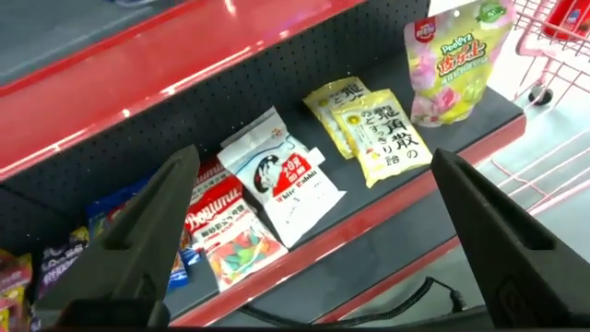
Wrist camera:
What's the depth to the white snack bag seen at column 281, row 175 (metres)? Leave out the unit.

0.538

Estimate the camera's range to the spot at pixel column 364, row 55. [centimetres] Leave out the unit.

66.7

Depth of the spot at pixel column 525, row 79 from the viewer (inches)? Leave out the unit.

42.4

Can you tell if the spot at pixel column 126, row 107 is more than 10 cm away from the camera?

yes

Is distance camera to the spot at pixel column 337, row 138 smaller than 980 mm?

yes

